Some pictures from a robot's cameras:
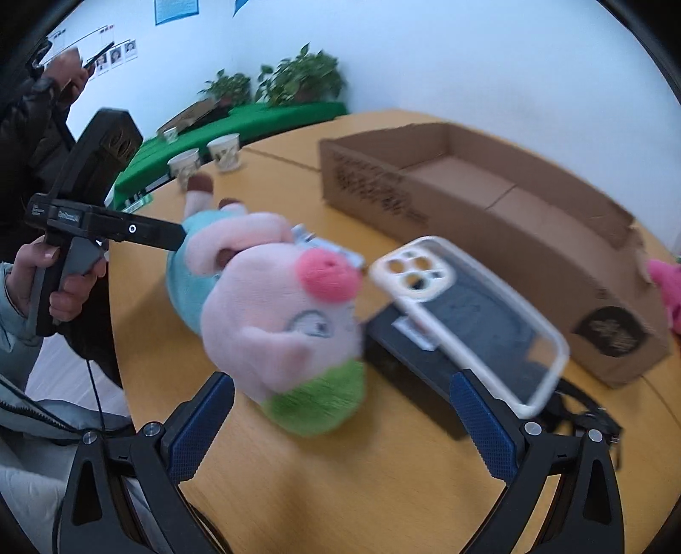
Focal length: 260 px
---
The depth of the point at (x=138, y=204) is forty-four centimetres.
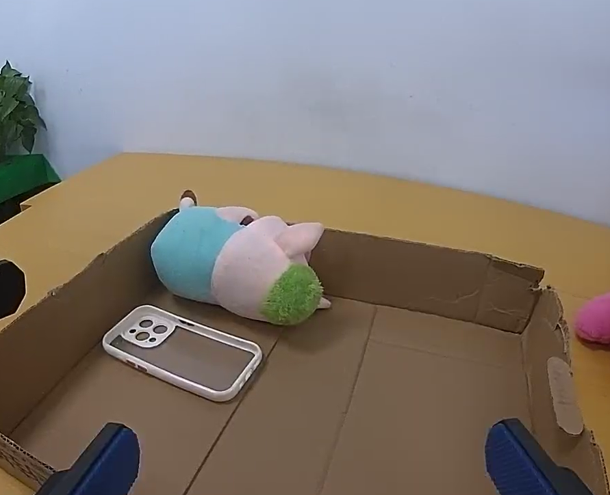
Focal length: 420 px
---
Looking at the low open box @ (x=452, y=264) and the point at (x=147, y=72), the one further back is the point at (x=147, y=72).
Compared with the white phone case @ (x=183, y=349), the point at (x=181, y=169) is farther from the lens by fifty-four centimetres.
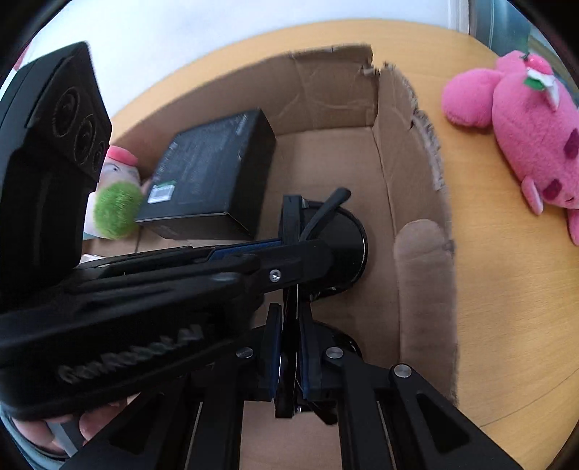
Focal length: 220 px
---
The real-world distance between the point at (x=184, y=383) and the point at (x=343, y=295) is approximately nine centimetres.
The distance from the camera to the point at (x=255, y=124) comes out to thirteen centimetres.
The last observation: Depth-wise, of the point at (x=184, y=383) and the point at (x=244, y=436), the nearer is the point at (x=184, y=383).
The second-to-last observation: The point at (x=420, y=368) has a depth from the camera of thirty-seven centimetres.
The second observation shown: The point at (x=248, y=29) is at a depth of eighty-five centimetres.
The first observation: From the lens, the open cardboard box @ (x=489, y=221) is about seventeen centimetres away.
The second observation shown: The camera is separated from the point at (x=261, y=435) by twenty-nine centimetres.
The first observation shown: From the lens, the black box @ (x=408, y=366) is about fifteen centimetres away.
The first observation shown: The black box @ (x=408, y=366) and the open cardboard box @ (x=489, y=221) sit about twelve centimetres from each other.
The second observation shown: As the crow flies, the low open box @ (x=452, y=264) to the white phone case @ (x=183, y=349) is twenty-eight centimetres.
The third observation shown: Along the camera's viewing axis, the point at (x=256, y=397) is six centimetres out.
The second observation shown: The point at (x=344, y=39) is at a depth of eighty-one centimetres.
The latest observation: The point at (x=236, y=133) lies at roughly twelve centimetres from the camera.
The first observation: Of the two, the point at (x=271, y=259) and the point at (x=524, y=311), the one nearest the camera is the point at (x=271, y=259).
